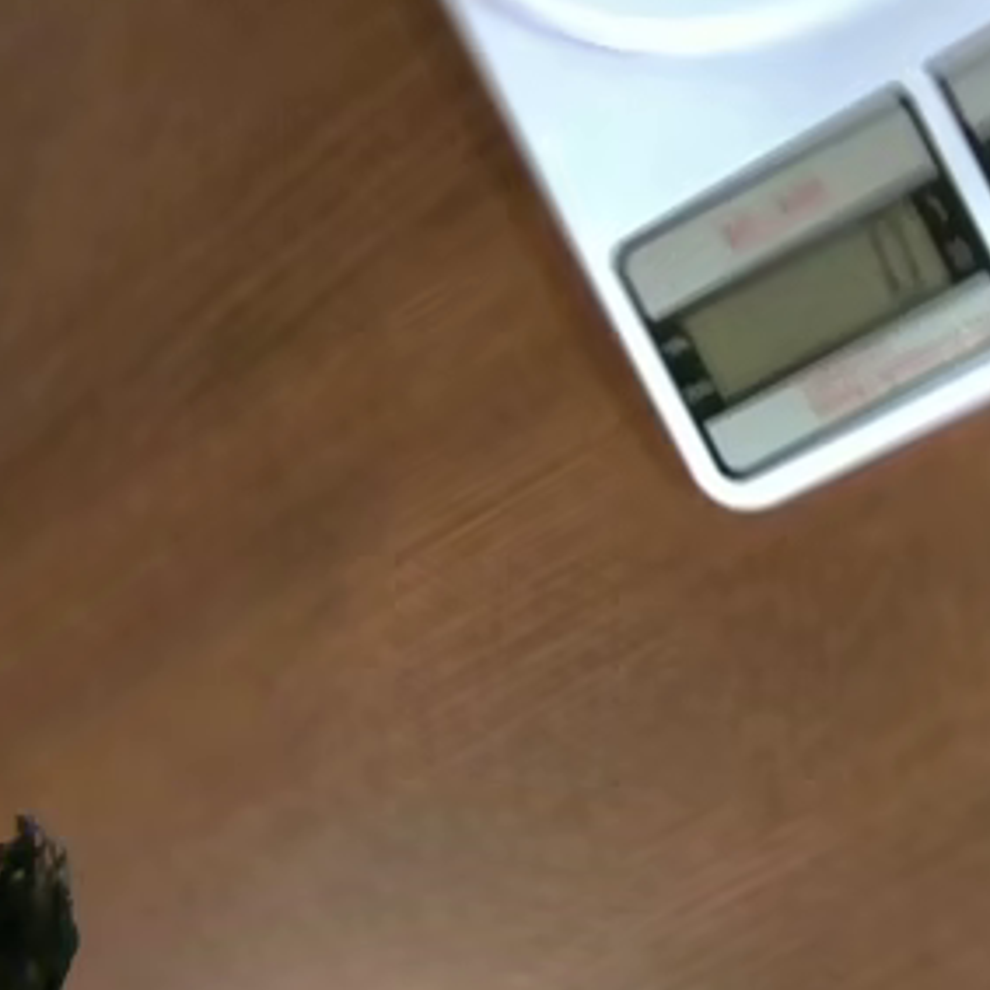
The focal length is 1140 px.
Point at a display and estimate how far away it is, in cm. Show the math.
Pixel: (872, 271)
Endpoints: (703, 360), (932, 239)
Apparent span = √((932 - 703)² + (360 - 239)²) = 259 px
Actual span ≈ 5.2 cm
Depth = focal length · actual span / apparent span = 1140 · 5.2 / 259 = 22.9 cm
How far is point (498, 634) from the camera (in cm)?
26.9
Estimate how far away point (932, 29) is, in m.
0.224
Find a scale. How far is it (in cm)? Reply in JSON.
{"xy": [935, 124], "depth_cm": 22.6}
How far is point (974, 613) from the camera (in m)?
0.244
